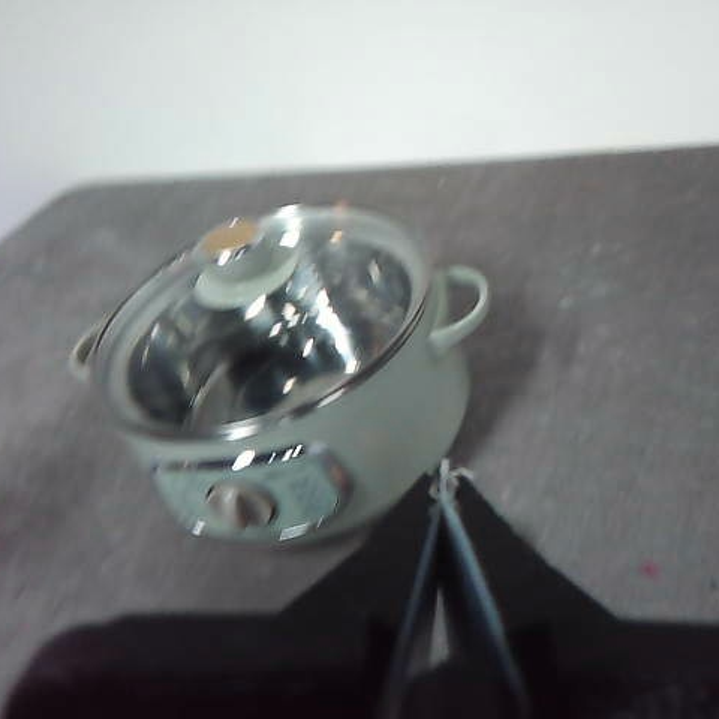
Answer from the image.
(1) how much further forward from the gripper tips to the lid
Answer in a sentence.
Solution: The forward offset of the lid from the gripper's fingertips along the gripper's axis is 40.3 cm.
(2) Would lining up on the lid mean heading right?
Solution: No.
